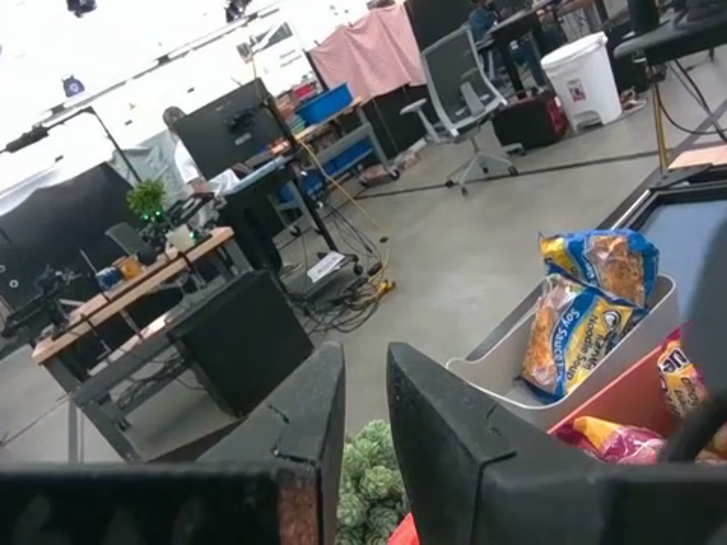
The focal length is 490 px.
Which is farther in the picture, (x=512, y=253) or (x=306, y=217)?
(x=306, y=217)

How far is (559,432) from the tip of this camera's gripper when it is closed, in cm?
31.5

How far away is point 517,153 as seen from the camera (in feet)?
14.000

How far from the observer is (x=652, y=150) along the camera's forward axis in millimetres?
3066

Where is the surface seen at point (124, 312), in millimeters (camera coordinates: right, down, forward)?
(-1352, 227, 2664)

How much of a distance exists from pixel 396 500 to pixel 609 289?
0.286 metres

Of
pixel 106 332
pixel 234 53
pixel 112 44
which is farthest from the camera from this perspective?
pixel 234 53

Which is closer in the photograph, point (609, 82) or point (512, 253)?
point (512, 253)

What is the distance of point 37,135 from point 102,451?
2.080 m

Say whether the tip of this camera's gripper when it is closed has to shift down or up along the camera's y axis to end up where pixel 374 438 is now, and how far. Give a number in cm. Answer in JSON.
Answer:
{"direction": "down", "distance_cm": 11.2}

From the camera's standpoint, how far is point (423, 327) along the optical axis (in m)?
2.514

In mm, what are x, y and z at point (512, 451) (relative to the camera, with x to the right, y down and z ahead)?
(18, 22, 62)

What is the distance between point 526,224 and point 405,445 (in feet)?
10.064

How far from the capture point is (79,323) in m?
2.450

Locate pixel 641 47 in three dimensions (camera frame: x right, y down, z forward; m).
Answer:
(0.577, -0.469, 1.073)

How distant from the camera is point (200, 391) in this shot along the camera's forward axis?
309.3 centimetres

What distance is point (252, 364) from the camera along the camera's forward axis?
2588 mm

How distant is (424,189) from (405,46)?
1.756 m

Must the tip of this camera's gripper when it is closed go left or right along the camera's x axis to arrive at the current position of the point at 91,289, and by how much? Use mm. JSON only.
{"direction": "left", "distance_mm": 1591}

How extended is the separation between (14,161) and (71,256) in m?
0.799

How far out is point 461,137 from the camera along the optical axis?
382.7cm

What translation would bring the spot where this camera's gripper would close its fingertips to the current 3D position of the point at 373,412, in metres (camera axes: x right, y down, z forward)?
(0.037, 0.578, 1.992)

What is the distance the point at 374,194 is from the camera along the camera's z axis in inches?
208.50

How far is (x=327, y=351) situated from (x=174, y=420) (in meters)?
3.152

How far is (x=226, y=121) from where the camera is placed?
3136 mm

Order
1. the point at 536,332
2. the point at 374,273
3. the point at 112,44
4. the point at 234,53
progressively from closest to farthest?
the point at 536,332 < the point at 374,273 < the point at 112,44 < the point at 234,53

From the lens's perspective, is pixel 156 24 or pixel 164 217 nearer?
pixel 164 217
